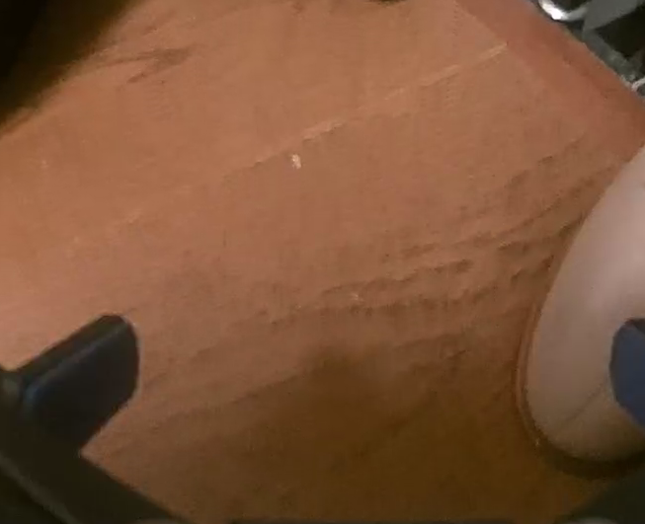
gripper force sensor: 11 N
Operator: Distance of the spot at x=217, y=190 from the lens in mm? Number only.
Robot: 289
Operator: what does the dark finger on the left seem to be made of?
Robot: plastic or rubber
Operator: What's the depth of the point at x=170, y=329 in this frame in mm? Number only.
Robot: 258
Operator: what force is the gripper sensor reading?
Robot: the gripper force sensor reads 11 N.
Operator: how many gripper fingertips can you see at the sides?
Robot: two
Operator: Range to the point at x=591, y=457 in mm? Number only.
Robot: 221
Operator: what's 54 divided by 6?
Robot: nine
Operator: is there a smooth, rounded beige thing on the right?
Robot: yes, there is
